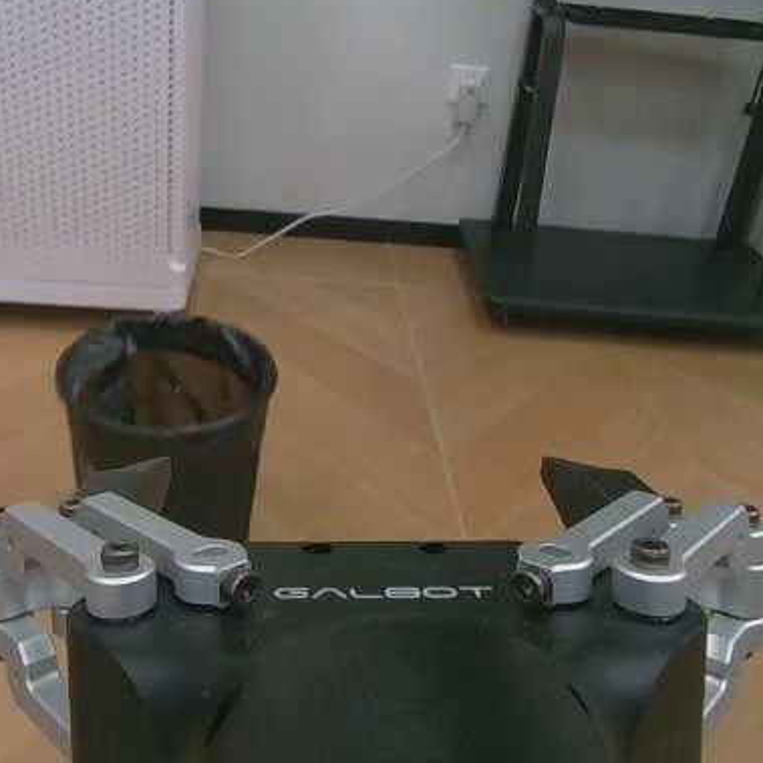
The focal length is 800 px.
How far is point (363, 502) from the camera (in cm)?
107.5
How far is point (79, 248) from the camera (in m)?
1.342
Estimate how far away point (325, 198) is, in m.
1.884
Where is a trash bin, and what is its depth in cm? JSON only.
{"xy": [178, 389], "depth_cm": 96.7}
